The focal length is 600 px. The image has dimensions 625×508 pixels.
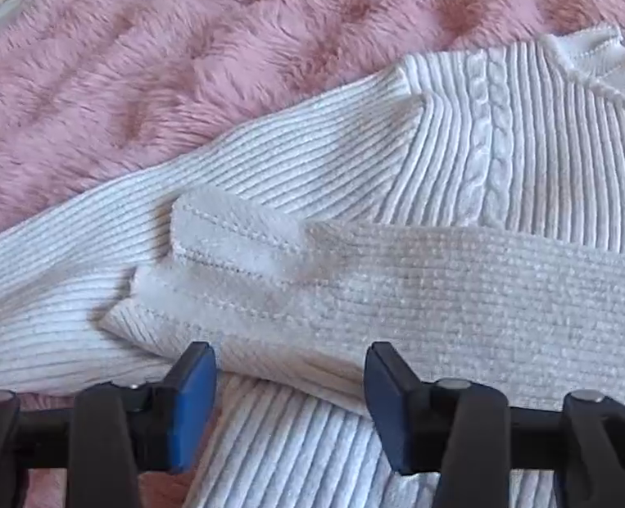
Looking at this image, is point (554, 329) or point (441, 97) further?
point (441, 97)

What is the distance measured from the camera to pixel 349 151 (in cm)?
24.6

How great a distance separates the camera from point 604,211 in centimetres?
20.4

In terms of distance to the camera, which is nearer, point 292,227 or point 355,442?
point 355,442

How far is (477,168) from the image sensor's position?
230 millimetres

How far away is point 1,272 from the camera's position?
8.68 inches

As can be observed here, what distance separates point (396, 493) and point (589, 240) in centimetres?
11.0

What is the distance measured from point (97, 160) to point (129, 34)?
0.378 feet

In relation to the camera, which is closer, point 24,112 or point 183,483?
point 183,483

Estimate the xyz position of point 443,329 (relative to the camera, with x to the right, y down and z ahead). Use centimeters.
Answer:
(4.0, 2.3, 18.4)

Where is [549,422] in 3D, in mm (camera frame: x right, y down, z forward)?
(38, 27, 90)

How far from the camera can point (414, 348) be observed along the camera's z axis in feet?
0.59

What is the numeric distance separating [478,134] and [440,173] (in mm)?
29

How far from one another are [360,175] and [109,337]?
112mm

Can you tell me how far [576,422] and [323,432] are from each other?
0.310ft

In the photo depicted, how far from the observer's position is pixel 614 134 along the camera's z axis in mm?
235

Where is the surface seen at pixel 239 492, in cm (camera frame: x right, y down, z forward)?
(-1.9, 6.4, 15.4)

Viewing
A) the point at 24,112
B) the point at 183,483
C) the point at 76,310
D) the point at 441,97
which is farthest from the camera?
the point at 24,112

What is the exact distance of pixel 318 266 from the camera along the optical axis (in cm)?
20.9

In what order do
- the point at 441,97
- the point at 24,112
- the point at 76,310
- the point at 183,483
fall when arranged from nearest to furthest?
the point at 183,483 < the point at 76,310 < the point at 441,97 < the point at 24,112

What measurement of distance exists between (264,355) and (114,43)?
0.24m

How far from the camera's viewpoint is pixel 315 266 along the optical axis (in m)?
0.21

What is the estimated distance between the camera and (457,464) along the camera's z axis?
0.239 ft
